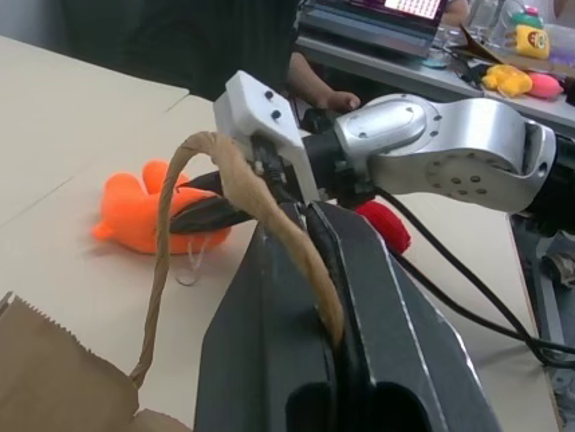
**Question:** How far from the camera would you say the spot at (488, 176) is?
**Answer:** about 0.357 metres

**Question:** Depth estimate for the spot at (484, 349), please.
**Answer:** about 0.437 metres

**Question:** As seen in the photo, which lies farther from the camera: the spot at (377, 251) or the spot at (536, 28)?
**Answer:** the spot at (536, 28)

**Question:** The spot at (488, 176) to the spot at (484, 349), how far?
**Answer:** about 0.156 metres

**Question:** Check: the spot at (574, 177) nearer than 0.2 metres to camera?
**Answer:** no

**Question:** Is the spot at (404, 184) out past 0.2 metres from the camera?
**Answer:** yes

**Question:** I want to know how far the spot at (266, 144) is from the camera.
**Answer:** about 0.324 metres

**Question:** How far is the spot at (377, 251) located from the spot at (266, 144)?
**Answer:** about 0.254 metres

